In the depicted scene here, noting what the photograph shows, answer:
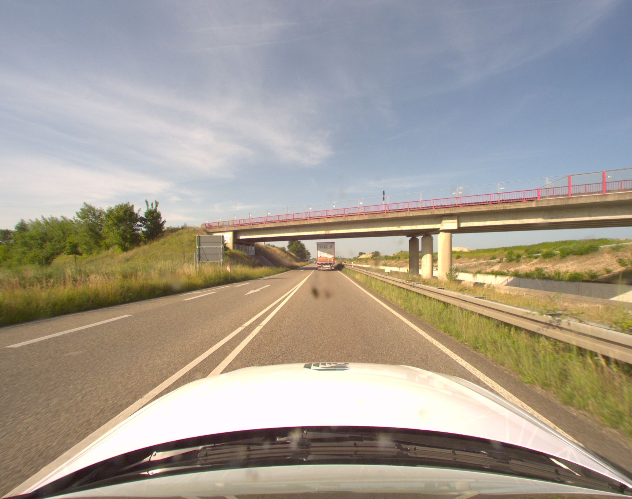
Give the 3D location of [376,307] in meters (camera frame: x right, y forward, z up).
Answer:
(1.96, 8.80, -1.86)

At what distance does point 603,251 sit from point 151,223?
249 ft

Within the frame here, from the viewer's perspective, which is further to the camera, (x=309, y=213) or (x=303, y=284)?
(x=309, y=213)

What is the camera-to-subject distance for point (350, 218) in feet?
106

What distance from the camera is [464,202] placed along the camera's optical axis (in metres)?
26.2

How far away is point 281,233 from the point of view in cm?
3937

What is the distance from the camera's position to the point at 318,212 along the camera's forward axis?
3484 centimetres

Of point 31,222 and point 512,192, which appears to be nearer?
point 512,192

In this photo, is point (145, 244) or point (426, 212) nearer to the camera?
point (426, 212)

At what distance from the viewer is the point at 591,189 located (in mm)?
21613

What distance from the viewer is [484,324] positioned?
5.00 meters

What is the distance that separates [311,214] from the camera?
35.5 meters

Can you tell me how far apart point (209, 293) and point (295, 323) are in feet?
27.8

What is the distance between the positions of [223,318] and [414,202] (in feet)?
84.5

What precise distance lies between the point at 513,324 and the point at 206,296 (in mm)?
11453

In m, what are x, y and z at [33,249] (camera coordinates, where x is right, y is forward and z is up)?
(-55.79, 56.06, -0.08)

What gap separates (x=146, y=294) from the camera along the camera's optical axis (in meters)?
12.6

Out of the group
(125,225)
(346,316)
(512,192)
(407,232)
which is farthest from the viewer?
(125,225)

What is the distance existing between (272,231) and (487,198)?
26853mm

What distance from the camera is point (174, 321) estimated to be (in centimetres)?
716

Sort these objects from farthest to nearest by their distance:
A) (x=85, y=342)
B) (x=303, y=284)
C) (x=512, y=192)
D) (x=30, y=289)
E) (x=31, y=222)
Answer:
(x=31, y=222) > (x=512, y=192) > (x=303, y=284) > (x=30, y=289) > (x=85, y=342)

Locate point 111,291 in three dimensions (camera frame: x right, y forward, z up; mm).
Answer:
(-7994, 10971, -1623)

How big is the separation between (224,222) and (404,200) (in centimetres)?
2781
